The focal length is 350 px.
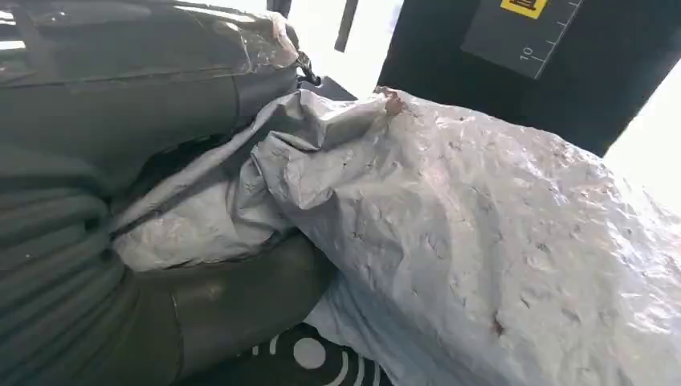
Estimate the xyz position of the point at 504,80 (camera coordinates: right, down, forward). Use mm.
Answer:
(91, -65, 195)

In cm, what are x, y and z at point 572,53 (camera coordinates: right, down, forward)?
(11.7, -7.2, 17.4)

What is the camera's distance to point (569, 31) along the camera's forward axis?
0.17 metres

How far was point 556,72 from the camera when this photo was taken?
181 millimetres

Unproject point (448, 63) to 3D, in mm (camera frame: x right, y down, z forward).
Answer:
(62, -78, 206)

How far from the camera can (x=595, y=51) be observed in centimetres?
16.9

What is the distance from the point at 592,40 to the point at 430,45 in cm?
8.2

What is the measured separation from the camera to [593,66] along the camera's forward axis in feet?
0.56

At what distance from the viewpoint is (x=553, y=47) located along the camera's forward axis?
0.18 meters

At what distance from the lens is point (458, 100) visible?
21.1 cm

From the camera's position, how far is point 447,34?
7.87 inches

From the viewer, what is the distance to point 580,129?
193 millimetres

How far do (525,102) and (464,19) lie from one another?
0.191ft

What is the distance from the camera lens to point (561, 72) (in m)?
0.18
